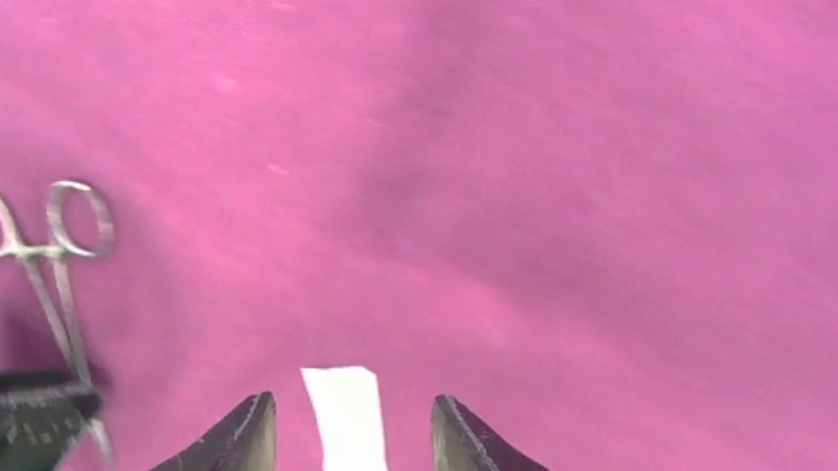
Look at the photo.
<question>I'd like the distance from the camera to the cloth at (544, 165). Give it in centimeters. Round it.</question>
<answer>18 cm</answer>
<question>how much to nudge the hand left or right for the cloth
Give it in centimeters. Round it.</question>
<answer>5 cm right</answer>
